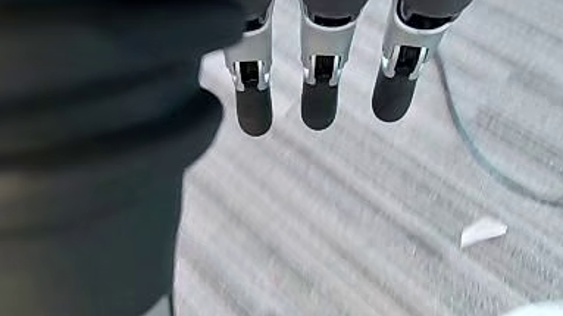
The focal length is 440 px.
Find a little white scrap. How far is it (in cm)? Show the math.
Location: (484, 231)
Opposite edges: (461, 237), (502, 223)
Apparent size = √((502 - 461)² + (237 - 223)²) = 43 px
True size ≈ 4.9 cm
Distance = focal length × true size / apparent size = 440 × 4.9 / 43 = 50.1 cm
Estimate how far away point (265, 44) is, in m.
0.151
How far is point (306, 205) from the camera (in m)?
0.587
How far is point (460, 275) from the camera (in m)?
0.512
